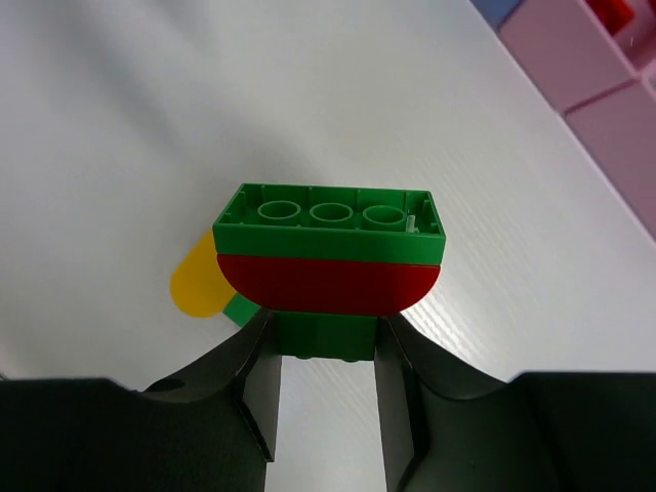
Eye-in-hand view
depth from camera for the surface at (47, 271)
About 0.275 meters.
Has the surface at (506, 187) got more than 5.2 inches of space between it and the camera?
Yes.
